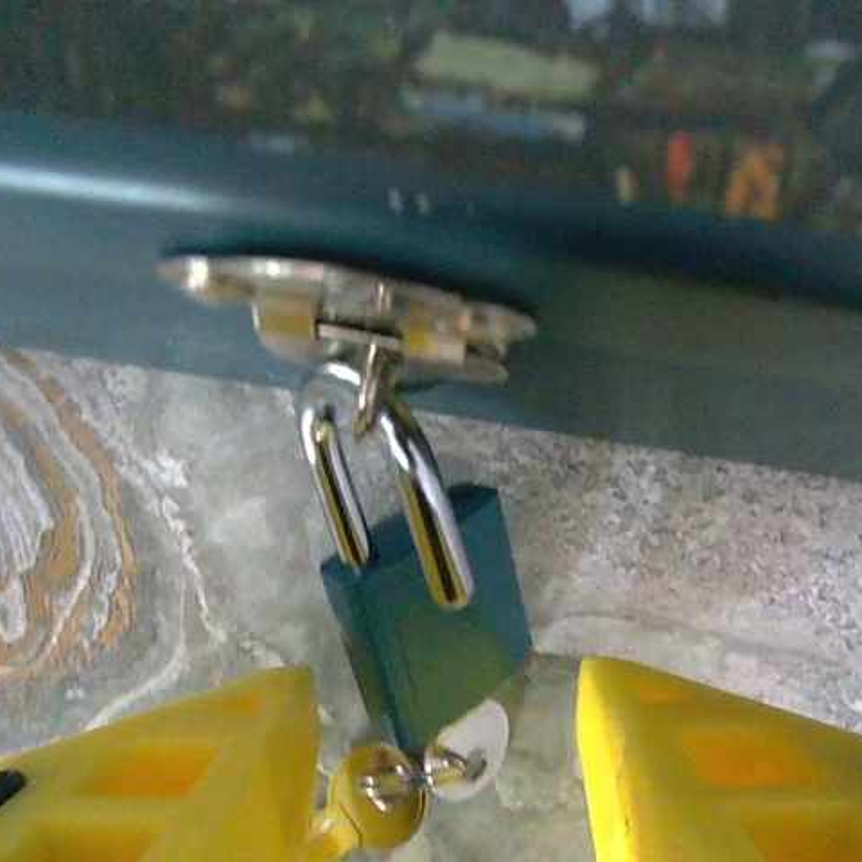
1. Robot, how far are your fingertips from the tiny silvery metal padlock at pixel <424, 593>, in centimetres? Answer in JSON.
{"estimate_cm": 1.7}
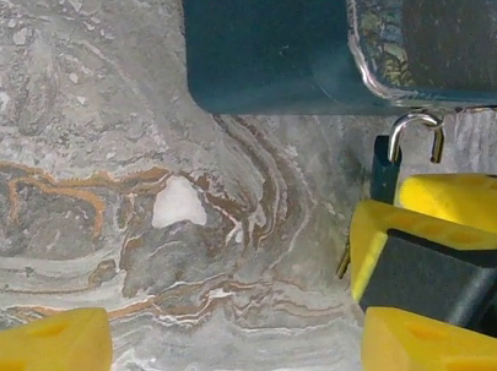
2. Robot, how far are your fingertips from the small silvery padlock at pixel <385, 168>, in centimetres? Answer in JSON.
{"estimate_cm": 13.3}
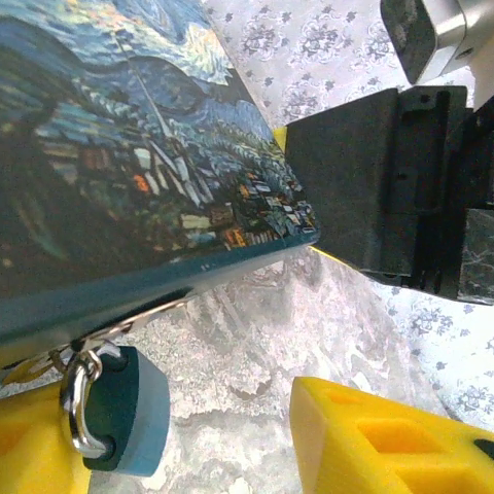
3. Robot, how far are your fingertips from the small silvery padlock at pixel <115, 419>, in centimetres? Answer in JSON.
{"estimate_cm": 2.0}
